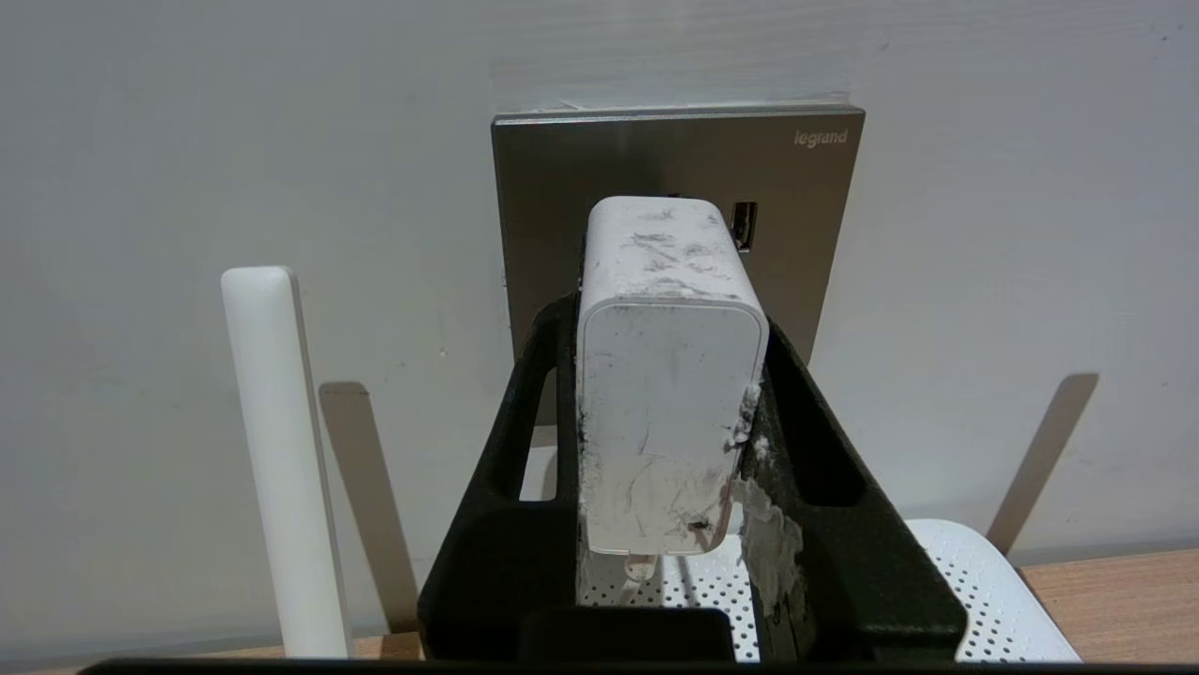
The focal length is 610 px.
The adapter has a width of 1.2 inches.
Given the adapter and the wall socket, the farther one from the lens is the wall socket.
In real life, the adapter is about 2.9 inches long.
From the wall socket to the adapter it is 2.6 inches.
